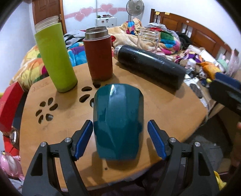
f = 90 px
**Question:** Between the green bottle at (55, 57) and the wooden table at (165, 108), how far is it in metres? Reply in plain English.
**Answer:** The wooden table at (165, 108) and the green bottle at (55, 57) sit about 0.251 m from each other.

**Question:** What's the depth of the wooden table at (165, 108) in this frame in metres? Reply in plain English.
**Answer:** The depth of the wooden table at (165, 108) is 0.180 m.

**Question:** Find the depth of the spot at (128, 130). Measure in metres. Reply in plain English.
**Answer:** Seen from the camera, the spot at (128, 130) lies at a depth of 0.092 m.

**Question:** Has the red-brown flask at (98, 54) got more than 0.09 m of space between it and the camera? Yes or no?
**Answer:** Yes.

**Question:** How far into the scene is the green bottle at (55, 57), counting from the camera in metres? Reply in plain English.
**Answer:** The scene depth at the green bottle at (55, 57) is 0.138 m.

